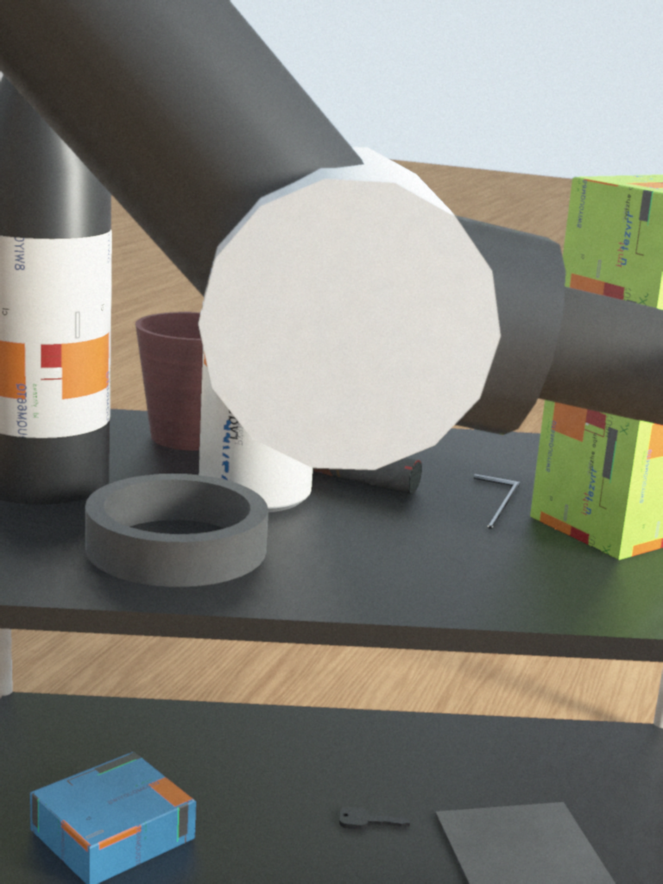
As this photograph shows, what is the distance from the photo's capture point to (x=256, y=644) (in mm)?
1068

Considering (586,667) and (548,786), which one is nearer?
(548,786)

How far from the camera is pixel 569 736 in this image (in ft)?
3.074

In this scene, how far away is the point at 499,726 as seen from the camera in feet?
3.099

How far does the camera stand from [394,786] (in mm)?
862

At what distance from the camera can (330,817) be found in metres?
0.823

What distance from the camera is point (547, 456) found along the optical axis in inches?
28.00

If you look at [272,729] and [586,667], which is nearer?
[272,729]

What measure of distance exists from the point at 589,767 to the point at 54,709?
0.395 m

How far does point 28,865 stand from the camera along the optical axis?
0.758 metres

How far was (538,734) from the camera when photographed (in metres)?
0.938

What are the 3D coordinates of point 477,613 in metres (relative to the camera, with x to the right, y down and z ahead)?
(0.071, 0.084, 0.606)

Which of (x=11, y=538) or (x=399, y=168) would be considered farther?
(x=11, y=538)

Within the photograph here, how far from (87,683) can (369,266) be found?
681mm

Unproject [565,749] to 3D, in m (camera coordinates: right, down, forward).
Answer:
(0.173, 0.228, 0.920)

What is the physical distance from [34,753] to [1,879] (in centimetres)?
13.4

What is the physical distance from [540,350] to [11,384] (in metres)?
0.356
